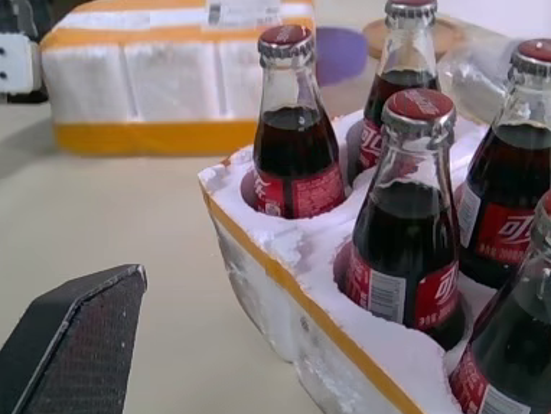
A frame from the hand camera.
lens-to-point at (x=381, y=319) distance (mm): 244
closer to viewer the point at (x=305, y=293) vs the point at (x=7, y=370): point at (x=7, y=370)
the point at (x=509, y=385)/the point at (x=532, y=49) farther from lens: point at (x=532, y=49)
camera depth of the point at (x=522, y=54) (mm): 255
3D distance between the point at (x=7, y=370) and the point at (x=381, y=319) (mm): 198
